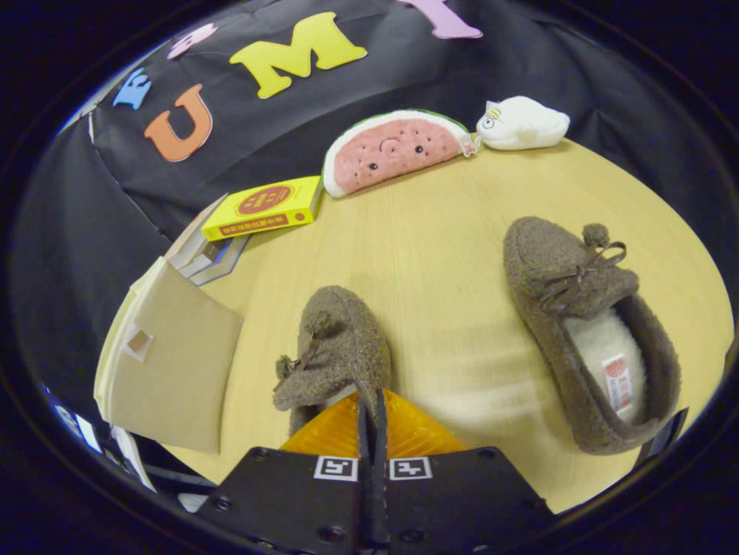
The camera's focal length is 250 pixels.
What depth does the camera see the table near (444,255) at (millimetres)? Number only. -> 276
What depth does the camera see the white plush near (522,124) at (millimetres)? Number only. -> 292
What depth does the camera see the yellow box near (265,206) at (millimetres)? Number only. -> 482
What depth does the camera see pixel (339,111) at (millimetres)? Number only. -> 561
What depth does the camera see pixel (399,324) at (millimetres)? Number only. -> 241
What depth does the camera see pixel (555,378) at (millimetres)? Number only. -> 139
